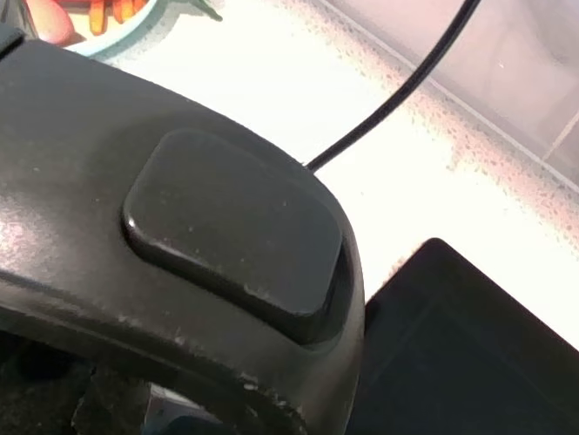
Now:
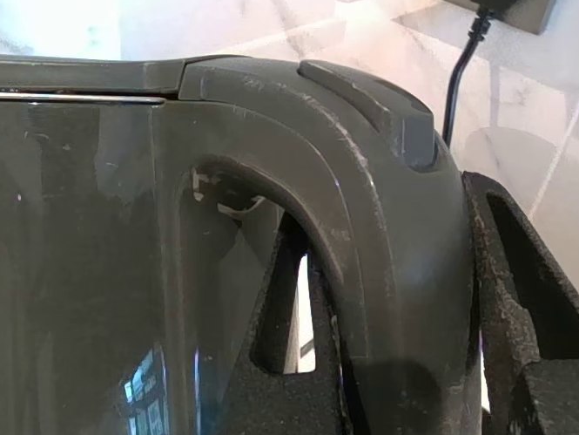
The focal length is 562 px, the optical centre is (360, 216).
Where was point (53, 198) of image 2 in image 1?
out of view
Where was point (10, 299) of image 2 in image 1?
out of view
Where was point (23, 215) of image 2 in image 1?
out of view
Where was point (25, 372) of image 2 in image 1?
out of view
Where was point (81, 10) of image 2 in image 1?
out of view
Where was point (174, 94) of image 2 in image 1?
moved
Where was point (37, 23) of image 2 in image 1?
out of view
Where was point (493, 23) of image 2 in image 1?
out of view
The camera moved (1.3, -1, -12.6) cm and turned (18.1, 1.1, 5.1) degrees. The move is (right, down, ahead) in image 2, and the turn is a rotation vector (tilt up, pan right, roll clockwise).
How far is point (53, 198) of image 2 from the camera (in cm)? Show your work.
In image 1: out of view, so can't triangulate
Depth by eye ≈ 12.5 cm
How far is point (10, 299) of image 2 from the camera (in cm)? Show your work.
In image 1: out of view, so can't triangulate
Depth by eye ≈ 13.2 cm
